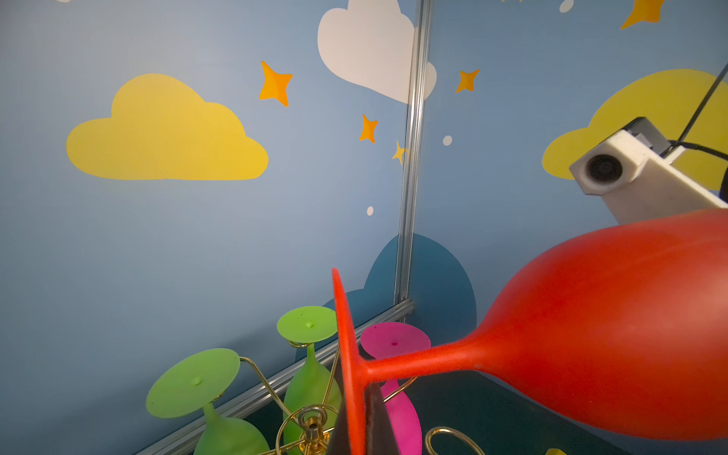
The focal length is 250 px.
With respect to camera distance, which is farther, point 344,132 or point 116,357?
point 344,132

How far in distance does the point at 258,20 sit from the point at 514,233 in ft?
2.17

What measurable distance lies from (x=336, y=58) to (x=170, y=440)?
72.7 centimetres

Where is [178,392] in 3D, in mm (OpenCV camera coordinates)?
(-157, 113, 223)

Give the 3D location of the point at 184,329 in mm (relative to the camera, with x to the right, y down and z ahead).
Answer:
(-297, 121, 436)

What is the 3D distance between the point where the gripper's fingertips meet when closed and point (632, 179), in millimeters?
224

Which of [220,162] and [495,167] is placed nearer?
[220,162]

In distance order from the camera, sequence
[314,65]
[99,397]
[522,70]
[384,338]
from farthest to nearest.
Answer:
[522,70] > [314,65] > [99,397] > [384,338]

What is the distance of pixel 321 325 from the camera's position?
302 millimetres

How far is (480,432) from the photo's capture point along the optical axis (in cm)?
55.6

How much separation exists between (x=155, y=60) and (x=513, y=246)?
2.469 feet

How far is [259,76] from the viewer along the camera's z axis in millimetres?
430

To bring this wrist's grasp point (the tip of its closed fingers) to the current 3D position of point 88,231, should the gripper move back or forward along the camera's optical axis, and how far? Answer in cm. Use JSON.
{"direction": "forward", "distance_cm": 23.3}

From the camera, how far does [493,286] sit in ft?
2.27

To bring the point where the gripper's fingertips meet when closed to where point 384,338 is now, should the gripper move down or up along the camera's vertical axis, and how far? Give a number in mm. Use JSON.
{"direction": "down", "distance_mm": 37}

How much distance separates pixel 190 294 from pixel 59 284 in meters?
0.15

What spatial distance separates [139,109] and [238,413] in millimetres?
495

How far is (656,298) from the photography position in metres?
0.07

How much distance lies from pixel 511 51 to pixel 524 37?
0.03 m

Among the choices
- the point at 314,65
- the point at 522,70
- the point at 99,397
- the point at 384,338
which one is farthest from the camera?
the point at 522,70

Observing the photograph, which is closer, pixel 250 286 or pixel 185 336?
pixel 185 336

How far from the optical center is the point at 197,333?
1.487 ft

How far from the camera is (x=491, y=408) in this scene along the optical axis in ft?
2.00

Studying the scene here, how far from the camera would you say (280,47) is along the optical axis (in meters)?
0.44

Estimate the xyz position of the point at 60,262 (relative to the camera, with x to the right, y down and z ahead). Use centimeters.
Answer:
(-36.9, 0.9, 31.7)

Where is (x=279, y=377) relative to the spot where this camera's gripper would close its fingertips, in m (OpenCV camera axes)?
(-0.174, 0.208, 0.475)

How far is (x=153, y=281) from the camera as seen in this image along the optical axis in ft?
1.27
